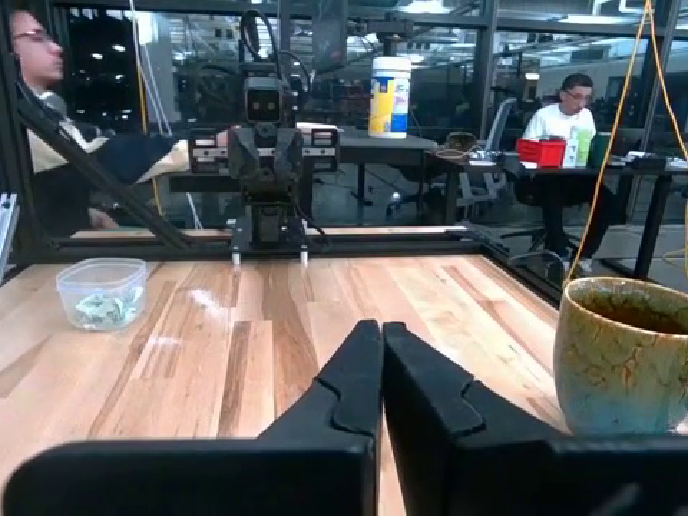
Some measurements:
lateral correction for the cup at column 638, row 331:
right
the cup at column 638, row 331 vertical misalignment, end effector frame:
down: 0.091 metres
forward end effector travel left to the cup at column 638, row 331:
0.167 metres
